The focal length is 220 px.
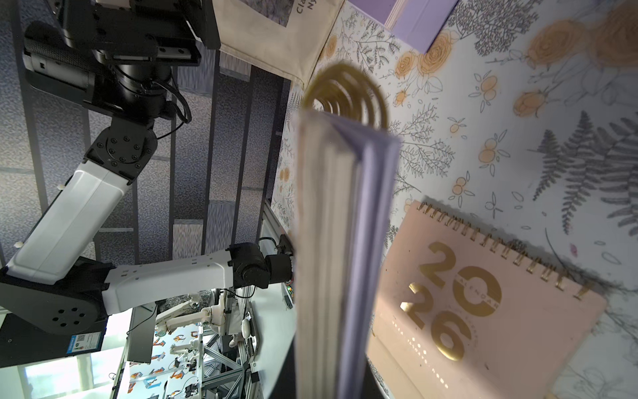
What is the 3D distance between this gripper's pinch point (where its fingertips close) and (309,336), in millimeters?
41

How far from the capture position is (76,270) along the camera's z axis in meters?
0.35

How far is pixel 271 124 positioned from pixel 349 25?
378 millimetres

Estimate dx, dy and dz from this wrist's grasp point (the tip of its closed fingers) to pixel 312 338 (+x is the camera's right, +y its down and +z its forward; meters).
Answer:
(-0.003, -0.017, -0.037)

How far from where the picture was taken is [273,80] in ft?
2.17

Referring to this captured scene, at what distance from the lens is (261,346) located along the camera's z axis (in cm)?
74.2

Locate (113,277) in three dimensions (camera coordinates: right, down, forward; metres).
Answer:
(-0.342, 0.115, 0.364)

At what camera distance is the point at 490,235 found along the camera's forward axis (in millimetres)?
191

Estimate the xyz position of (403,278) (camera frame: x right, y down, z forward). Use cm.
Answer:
(9.0, 7.9, 24.5)

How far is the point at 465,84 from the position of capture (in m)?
0.22

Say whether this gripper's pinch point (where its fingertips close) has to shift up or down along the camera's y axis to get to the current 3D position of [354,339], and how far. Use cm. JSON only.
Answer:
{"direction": "up", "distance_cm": 1.7}

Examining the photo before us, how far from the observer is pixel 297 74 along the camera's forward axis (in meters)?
0.52

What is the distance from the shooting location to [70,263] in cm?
32.5

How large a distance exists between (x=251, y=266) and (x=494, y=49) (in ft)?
1.52

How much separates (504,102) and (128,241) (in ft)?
2.84

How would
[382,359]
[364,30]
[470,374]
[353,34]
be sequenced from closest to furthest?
[470,374] < [382,359] < [364,30] < [353,34]

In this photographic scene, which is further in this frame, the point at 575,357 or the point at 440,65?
the point at 440,65

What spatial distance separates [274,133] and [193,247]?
1.440 ft

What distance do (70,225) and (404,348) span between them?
0.46m

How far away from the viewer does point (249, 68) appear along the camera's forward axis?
0.62 m

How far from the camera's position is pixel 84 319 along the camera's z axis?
34.0 cm

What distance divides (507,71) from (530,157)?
7.3 cm

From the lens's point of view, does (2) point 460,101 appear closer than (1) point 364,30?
Yes

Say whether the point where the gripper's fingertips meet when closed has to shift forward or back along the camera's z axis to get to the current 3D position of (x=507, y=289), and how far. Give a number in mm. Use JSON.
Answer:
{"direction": "forward", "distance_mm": 77}

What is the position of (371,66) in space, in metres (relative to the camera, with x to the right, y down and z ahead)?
(0.075, -0.191, 0.339)

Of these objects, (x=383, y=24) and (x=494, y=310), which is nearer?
(x=494, y=310)

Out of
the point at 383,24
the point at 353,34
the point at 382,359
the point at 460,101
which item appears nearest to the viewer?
the point at 460,101
